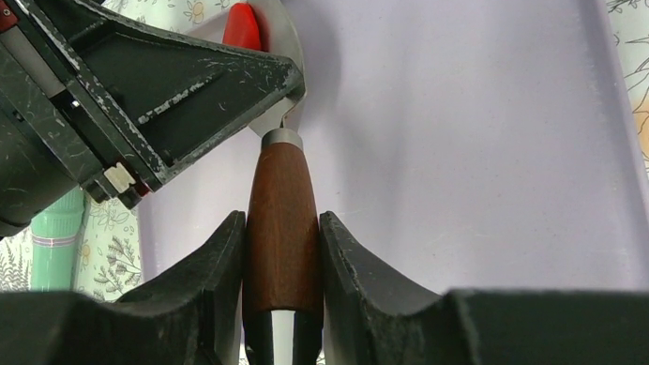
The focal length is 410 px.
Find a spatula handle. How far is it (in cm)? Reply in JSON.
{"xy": [282, 281], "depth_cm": 11.0}
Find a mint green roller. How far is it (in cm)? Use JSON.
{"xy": [56, 222], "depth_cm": 36.5}
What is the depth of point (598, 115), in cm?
16.4
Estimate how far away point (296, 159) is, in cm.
16.3
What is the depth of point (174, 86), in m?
0.166
